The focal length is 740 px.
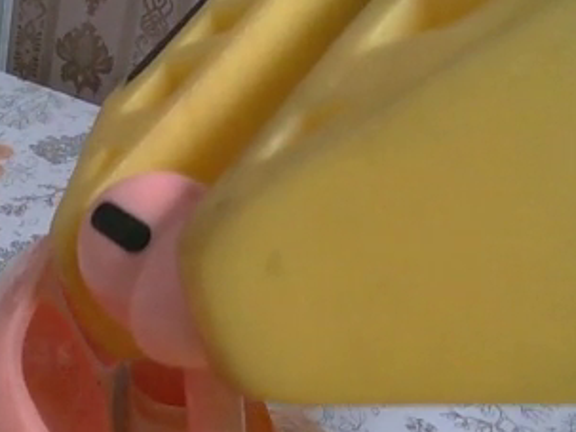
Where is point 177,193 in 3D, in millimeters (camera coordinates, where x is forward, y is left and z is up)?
(64, 10, 2)

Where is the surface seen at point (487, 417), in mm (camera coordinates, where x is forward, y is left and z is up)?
(410, -107, -110)

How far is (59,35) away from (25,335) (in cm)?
75.8

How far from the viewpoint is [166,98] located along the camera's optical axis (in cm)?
8.9

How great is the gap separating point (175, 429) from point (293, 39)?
0.048 meters

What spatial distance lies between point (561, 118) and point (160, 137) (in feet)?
0.130

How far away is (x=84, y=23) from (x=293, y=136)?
0.756 m

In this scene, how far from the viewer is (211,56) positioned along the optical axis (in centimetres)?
8.4

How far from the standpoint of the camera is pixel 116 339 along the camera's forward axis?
2.74 inches

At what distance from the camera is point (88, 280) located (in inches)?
2.55

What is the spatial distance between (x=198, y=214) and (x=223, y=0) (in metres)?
0.053

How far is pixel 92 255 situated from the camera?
0.210 feet

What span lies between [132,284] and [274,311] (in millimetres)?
15

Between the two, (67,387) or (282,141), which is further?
(67,387)

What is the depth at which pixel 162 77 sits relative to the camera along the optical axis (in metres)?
0.090

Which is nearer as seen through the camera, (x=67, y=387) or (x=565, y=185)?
(x=565, y=185)

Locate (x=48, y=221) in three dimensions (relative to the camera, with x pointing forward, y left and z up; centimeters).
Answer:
(46.8, 15.6, -0.3)

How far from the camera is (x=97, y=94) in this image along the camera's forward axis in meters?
0.778

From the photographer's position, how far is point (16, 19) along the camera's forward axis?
77.6 centimetres

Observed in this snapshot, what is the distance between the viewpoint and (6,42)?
0.775m

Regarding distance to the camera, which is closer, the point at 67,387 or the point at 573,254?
the point at 573,254
